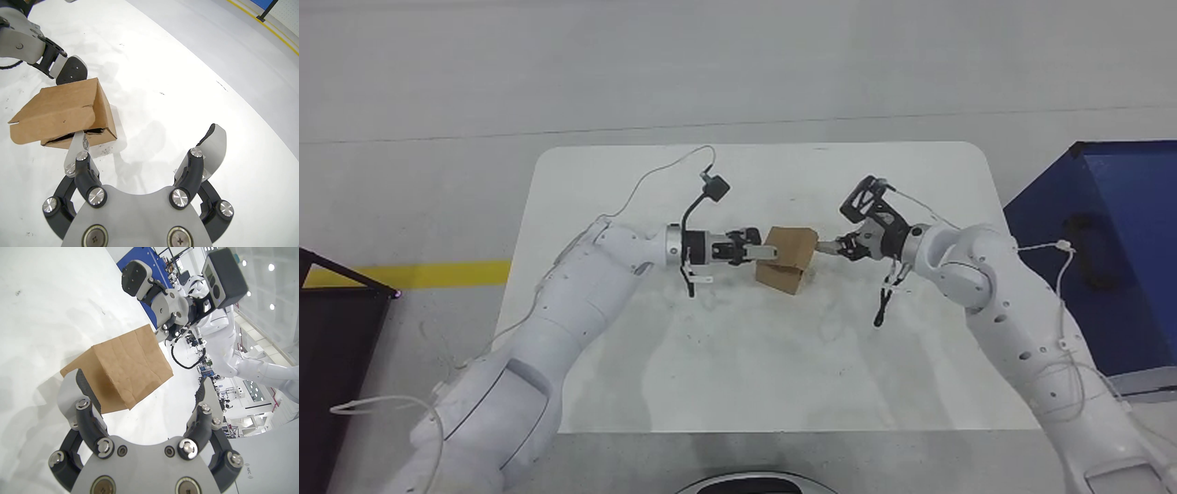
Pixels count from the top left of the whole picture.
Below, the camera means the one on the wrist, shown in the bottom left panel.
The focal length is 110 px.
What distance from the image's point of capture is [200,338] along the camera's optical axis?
0.259 meters

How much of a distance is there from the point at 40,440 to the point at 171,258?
16.263 ft

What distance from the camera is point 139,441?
23.9 centimetres

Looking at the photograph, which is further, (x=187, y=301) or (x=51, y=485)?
(x=187, y=301)

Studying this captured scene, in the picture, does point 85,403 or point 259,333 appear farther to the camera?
point 259,333

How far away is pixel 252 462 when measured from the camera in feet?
0.936

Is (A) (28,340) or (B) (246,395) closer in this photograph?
(A) (28,340)

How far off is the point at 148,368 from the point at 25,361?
14.8 centimetres

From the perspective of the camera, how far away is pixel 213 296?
0.507 feet

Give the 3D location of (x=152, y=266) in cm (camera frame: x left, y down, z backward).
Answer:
(-3.3, -46.9, -46.9)

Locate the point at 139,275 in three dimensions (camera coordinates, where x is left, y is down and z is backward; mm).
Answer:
(9, -159, -175)

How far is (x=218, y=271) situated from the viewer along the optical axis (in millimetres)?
128

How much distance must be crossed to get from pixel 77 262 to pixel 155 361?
1.040 feet

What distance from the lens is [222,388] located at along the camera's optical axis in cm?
609.8

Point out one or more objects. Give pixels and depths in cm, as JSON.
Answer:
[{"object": "carton", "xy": [130, 364], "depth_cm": 13.7}]

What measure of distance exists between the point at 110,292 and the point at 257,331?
25.658 feet

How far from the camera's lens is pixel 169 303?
196mm

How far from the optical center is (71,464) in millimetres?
62
